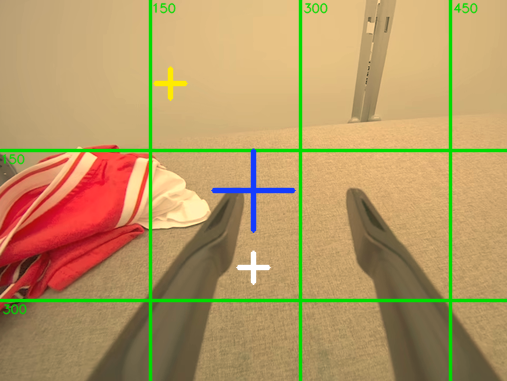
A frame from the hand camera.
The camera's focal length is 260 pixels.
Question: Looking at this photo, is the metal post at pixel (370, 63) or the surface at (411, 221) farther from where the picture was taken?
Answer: The metal post at pixel (370, 63), it's more distant.

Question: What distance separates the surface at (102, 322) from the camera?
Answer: 7.5 in or so.

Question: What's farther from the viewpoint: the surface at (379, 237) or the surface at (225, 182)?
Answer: That's the surface at (225, 182).

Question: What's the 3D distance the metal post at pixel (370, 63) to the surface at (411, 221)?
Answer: About 23.4 in apart.

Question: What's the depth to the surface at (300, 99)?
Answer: About 27.3 in from the camera.

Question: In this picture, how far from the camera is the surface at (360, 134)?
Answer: 14.9 in or so.

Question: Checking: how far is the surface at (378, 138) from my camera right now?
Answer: 14.1 in or so.

